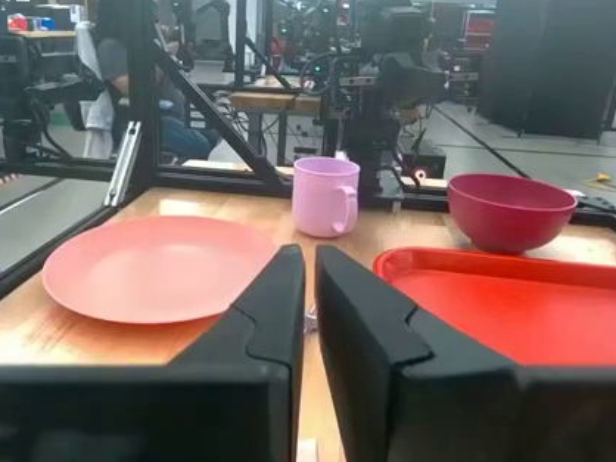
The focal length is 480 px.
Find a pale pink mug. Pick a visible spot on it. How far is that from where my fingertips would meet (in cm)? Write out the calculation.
Where the fingertips would meet: pixel (312, 275), depth ~ 10.9 cm
Pale pink mug: pixel (320, 180), depth ~ 60.5 cm
Ahead = object depth - fingertip depth = 60.5 - 10.9 = 49.6 cm
Right of the fingertips ~ 5.9 cm
Down from the fingertips ~ -3.6 cm
Straight-line distance = sqrt(ahead**2 + right**2 + down**2) = sqrt(49.6**2 + 5.9**2 + (-3.6)**2) = 50.1 cm
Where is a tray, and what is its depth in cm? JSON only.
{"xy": [556, 313], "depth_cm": 46.5}
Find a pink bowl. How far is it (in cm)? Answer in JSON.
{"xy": [510, 211], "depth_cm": 55.8}
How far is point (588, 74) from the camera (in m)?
4.799
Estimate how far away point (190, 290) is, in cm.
48.9
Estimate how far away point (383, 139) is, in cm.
73.8
